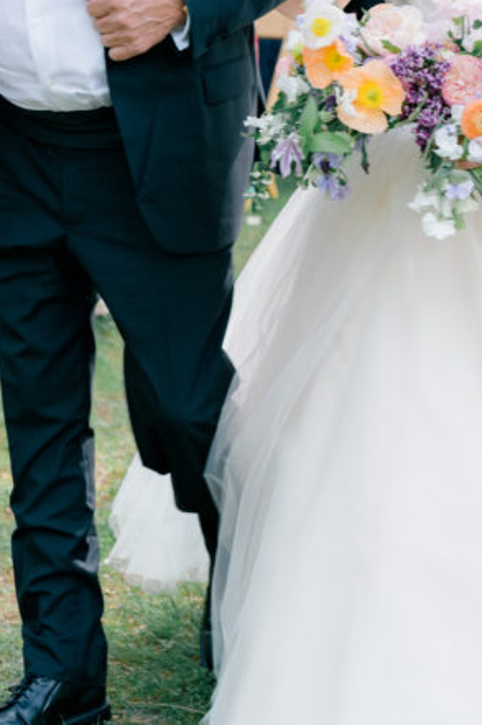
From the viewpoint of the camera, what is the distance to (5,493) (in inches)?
236

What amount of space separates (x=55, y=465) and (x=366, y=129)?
1.03 m

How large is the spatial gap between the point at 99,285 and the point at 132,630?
3.93ft

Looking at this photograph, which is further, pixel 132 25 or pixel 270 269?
pixel 270 269

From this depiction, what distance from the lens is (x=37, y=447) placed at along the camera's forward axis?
4190 mm

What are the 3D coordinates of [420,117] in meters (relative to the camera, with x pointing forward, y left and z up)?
(3.82, -0.36, 0.49)

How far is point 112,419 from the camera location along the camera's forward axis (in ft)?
21.8

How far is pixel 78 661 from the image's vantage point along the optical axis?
13.9 ft

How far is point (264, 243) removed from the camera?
4578 millimetres

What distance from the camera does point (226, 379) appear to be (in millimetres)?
4175

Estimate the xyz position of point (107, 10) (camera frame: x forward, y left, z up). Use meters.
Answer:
(3.68, 0.26, 0.68)

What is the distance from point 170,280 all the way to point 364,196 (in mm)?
468

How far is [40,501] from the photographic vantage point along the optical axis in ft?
13.8

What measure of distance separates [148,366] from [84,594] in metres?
0.54

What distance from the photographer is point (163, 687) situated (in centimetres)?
454

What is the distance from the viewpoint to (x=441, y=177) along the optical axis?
3.78m

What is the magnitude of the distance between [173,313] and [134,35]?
0.65 metres

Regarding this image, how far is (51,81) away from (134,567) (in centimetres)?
134

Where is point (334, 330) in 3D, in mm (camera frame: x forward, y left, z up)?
(4031, -197, 68)
